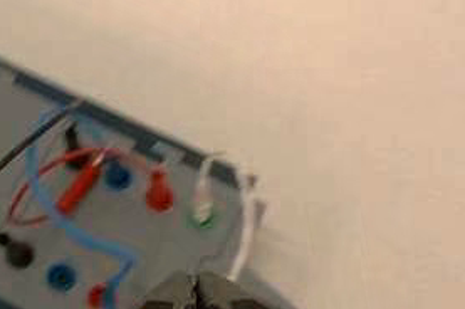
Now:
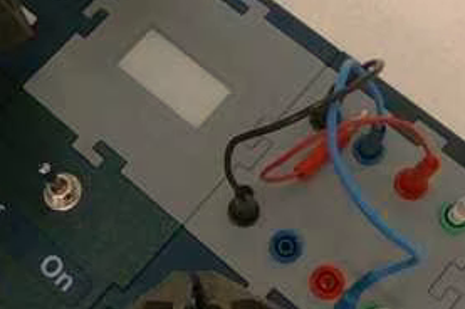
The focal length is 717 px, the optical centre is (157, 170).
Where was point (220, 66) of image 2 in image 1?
out of view
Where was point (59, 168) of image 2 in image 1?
out of view
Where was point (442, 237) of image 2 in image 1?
[194, 237]
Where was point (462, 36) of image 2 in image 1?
[215, 59]
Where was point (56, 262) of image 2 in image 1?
out of view
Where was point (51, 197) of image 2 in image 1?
out of view
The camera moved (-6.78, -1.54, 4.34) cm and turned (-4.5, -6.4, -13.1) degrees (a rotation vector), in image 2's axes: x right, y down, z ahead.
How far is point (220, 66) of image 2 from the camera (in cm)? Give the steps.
In image 1: out of view, so can't triangulate
Estimated depth ≈ 32.4 cm
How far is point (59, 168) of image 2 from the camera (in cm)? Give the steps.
In image 1: out of view, so can't triangulate
Estimated depth ≈ 31.4 cm
